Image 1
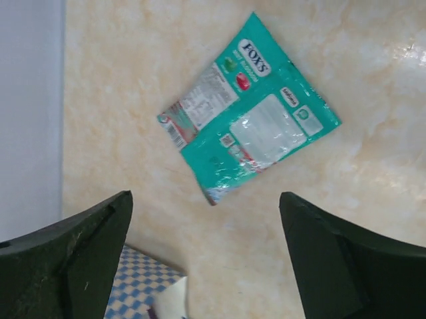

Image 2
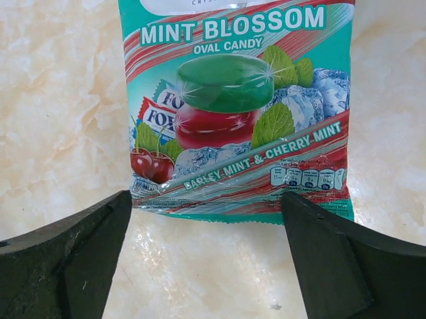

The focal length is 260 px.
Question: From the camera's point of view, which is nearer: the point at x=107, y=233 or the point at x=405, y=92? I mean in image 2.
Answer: point at x=107, y=233

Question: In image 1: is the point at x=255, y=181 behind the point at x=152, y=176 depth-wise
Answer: no

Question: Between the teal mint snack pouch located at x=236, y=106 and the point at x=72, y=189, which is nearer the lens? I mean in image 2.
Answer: teal mint snack pouch located at x=236, y=106

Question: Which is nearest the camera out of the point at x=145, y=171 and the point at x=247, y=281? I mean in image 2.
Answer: point at x=145, y=171

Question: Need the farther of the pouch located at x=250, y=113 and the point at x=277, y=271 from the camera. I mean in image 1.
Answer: point at x=277, y=271

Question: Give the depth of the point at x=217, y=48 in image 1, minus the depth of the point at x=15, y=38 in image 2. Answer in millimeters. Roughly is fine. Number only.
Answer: 97

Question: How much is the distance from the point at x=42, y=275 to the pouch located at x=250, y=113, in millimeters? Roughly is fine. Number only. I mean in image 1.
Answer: 229

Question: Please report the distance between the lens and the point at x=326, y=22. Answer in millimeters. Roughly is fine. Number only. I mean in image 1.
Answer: 228

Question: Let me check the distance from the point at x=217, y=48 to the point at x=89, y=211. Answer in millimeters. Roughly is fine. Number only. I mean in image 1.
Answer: 234

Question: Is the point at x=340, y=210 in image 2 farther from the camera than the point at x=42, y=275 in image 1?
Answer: yes

